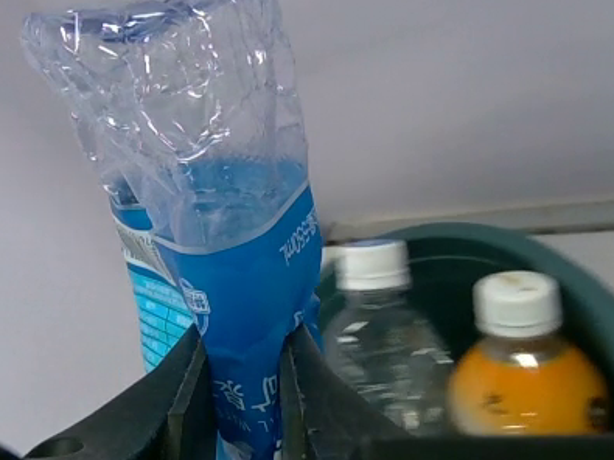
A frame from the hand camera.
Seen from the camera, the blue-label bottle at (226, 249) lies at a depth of 11.3cm.
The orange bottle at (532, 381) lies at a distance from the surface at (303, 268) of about 16.2cm.
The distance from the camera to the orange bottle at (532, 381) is 24.5cm.
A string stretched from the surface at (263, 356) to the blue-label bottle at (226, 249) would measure 2.2cm.
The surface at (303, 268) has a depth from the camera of 12.2cm.
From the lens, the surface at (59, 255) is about 55.5cm away.
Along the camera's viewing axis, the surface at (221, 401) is 11.2cm out.
